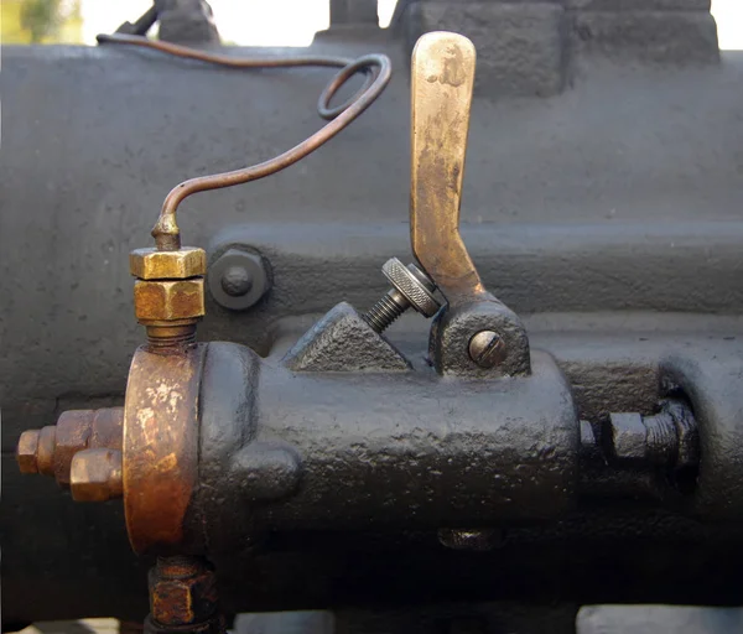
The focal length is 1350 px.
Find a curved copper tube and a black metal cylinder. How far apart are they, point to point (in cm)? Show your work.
Curved copper tube: pixel (284, 160), depth ≈ 45.1 cm
Black metal cylinder: pixel (377, 447), depth ≈ 41.1 cm
Difference across the image ≈ 9.7 cm
Depth difference = 45.1 - 41.1 = 4.0 cm
Straight-line distance = √(difference across the image² + depth difference²) = √(9.7² + 4.0²) = 10.5 cm
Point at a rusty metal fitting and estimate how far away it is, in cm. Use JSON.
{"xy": [69, 441], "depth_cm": 41.7}
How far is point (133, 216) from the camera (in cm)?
49.3
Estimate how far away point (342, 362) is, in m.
0.43
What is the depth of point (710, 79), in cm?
53.5
